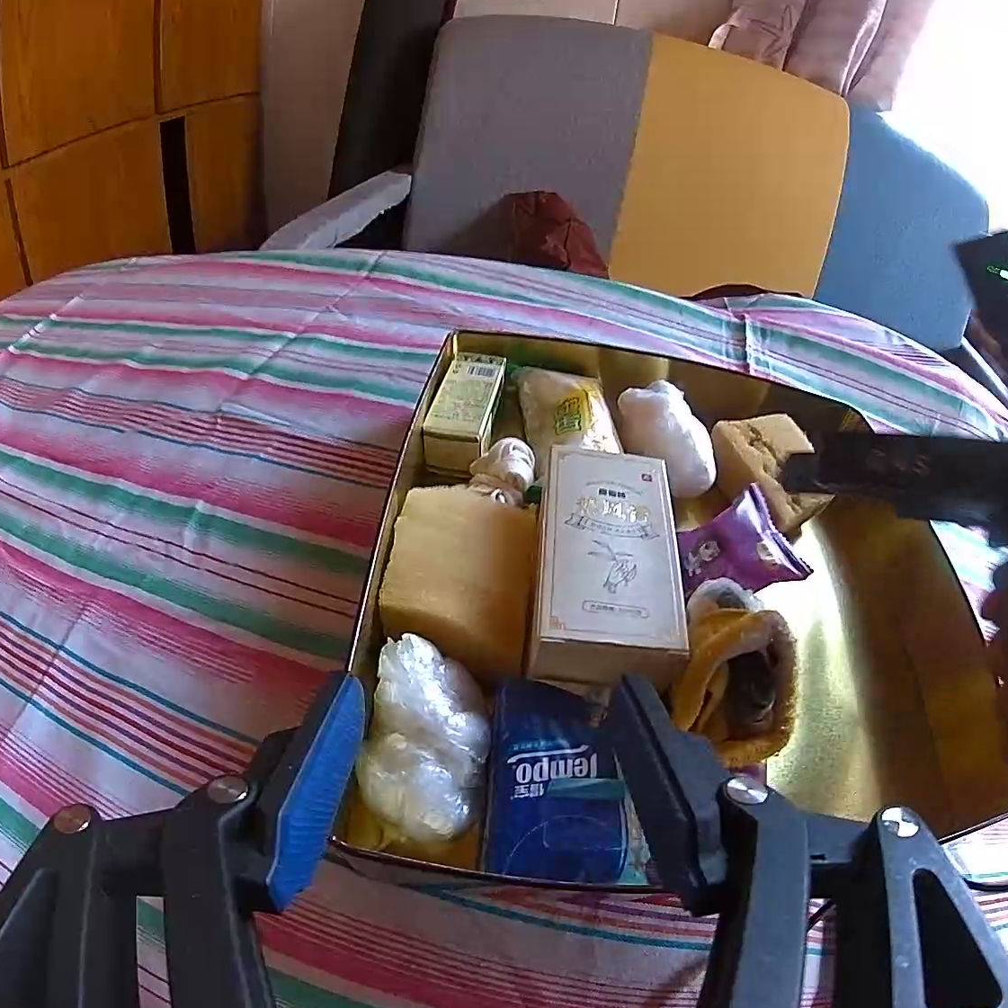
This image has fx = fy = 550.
1. Is the pale upright-printed box located at <610, 614> under 0.07 metres wide? (Y/N)
Y
2. Tell me whether the blue tissue pack needs to go down or up in the image to reach the purple packet.
up
3. Which direction in the image, down or up, should the blue tissue pack be moved toward the yellow sponge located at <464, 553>?
up
4. which direction does the yellow sponge need to be dragged to reach the purple packet, right or left?
right
5. I need the image direction: is the blue tissue pack up or down from the pale upright-printed box located at <610, 614> in this shot?
down
